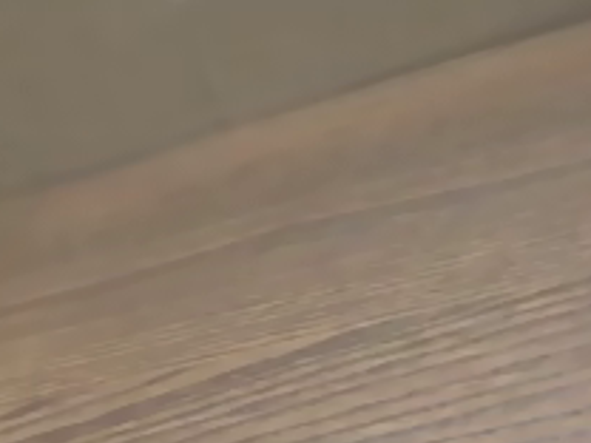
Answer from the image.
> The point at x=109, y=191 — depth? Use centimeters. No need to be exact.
about 63 cm
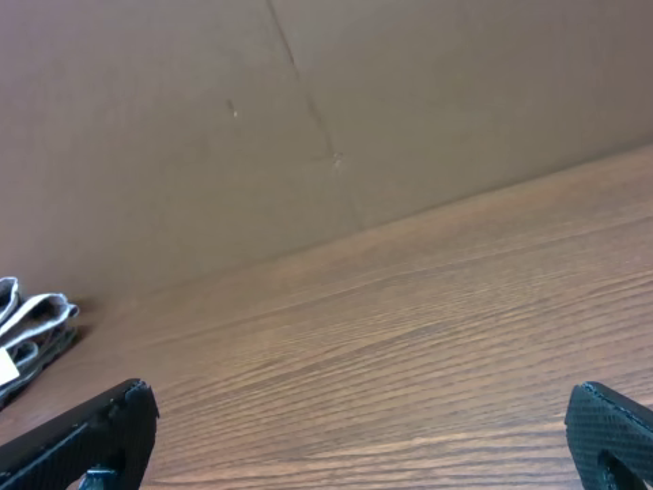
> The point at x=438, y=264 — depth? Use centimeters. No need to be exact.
about 49 cm
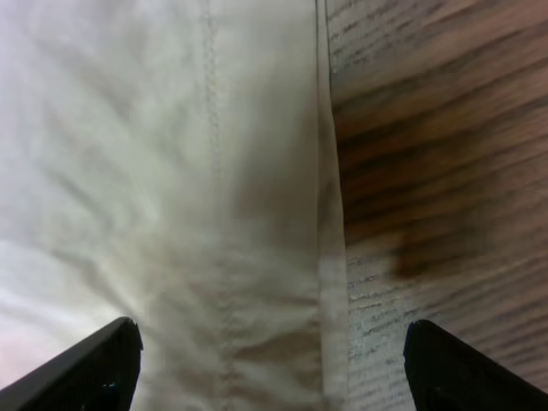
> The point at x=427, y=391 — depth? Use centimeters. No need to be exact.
about 8 cm
